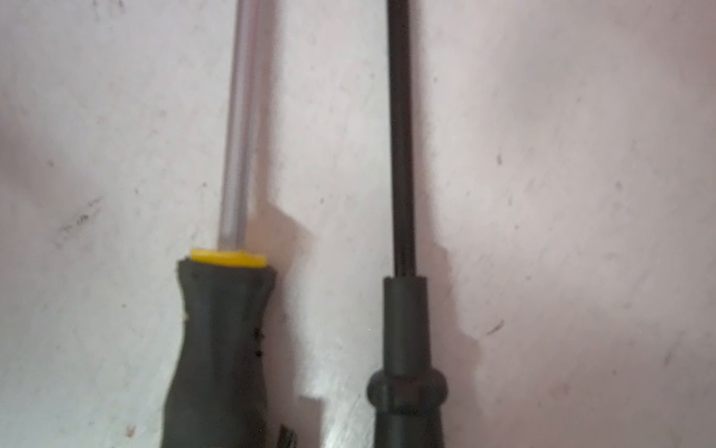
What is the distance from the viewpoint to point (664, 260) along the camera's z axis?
0.262 ft

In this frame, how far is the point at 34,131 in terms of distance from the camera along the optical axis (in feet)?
0.369

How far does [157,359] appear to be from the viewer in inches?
4.12

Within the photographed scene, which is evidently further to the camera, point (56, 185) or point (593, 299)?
point (56, 185)

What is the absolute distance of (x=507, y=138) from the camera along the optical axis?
0.288 feet

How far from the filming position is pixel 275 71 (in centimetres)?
9.9

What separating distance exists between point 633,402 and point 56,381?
0.131m

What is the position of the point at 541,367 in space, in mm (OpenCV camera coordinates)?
(38, 28, 85)

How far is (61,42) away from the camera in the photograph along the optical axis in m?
0.111

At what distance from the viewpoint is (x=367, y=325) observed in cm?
9.3

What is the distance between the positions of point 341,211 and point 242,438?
0.046 metres

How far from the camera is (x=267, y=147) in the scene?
99mm

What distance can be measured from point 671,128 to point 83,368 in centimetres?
13.6

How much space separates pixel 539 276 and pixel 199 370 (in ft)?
0.223

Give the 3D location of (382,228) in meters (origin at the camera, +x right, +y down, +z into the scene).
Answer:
(0.005, 0.001, 0.093)

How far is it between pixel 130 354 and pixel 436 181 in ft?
0.259

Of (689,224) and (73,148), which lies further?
(73,148)

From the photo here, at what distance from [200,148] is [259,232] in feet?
0.069

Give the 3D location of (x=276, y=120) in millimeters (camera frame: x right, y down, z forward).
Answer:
(-16, -19, 99)

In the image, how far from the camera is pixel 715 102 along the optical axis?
7.9 cm
